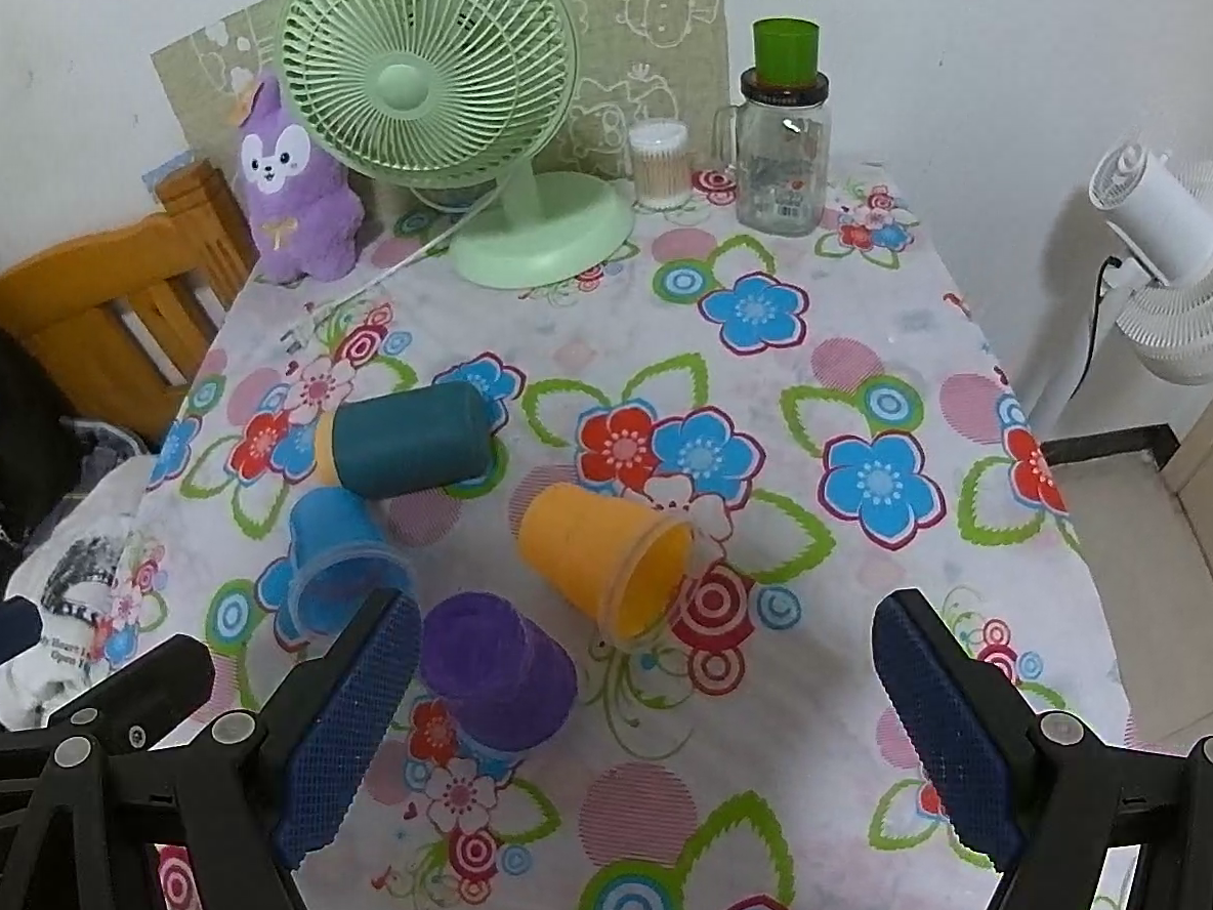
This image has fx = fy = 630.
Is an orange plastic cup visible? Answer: yes
